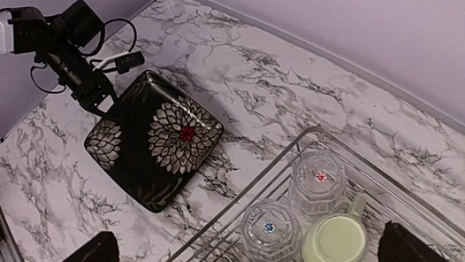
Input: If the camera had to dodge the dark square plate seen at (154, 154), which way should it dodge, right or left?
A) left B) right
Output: B) right
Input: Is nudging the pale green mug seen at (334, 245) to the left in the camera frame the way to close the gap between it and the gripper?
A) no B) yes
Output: B) yes
